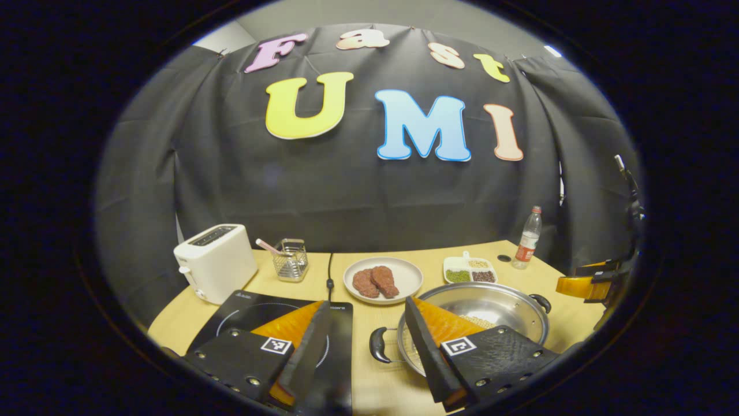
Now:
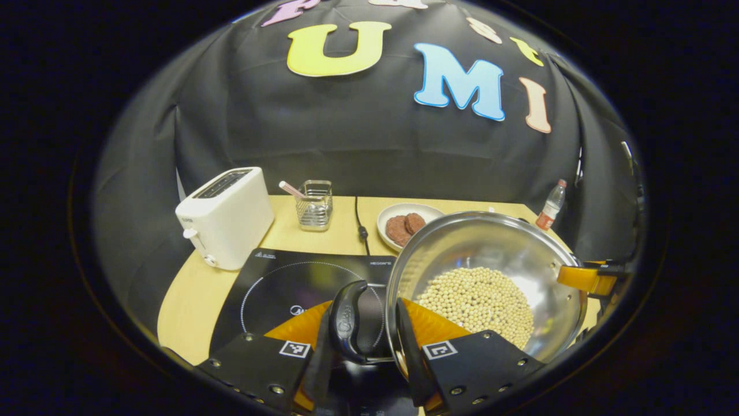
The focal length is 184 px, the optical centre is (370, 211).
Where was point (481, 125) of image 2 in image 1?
[448, 169]
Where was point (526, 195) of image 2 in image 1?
[507, 230]
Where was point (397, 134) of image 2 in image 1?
[364, 192]
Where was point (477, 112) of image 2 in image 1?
[441, 157]
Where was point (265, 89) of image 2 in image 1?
[251, 152]
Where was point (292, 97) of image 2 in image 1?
[272, 161]
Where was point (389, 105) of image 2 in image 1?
[355, 165]
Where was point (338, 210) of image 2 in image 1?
[313, 265]
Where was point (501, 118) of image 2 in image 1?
[467, 157]
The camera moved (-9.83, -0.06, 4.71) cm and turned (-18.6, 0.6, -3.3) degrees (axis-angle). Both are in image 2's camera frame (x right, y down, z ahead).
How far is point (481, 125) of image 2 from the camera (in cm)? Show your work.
Same point in image 1: (448, 169)
Lens distortion: too large to triangulate
Estimated depth ≈ 47.8 cm
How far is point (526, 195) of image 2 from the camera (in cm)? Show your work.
Same point in image 1: (507, 230)
Lens distortion: too large to triangulate
Estimated depth ≈ 65.6 cm
